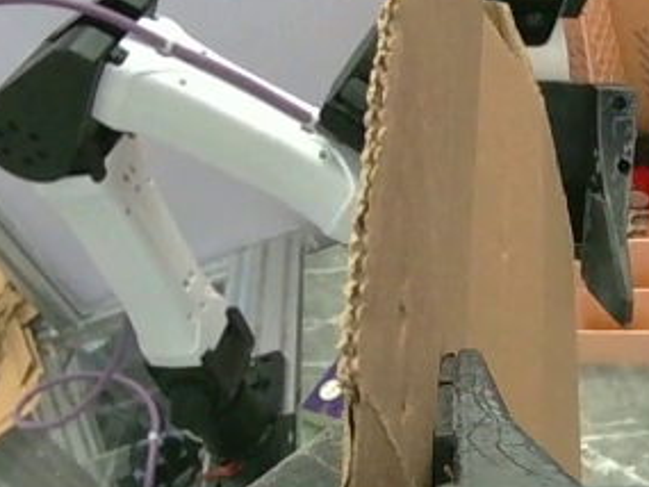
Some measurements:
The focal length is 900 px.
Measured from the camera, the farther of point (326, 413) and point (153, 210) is point (326, 413).
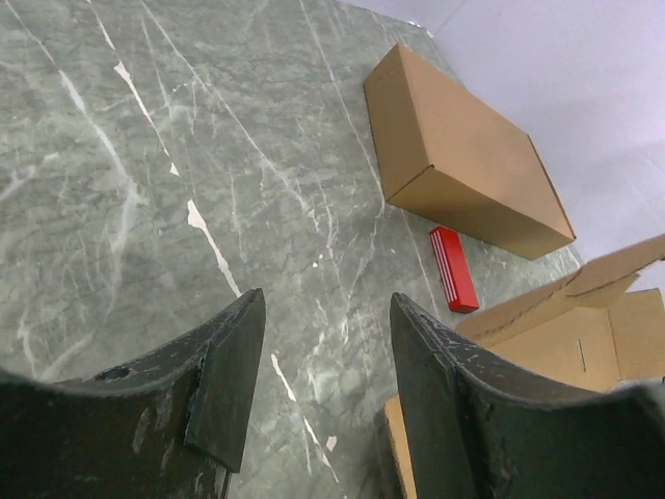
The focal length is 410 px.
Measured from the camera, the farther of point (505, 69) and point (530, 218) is point (505, 69).
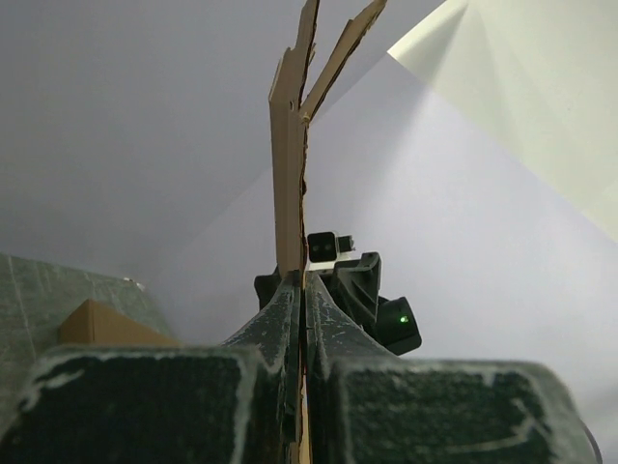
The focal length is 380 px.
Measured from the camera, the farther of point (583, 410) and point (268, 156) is point (268, 156).
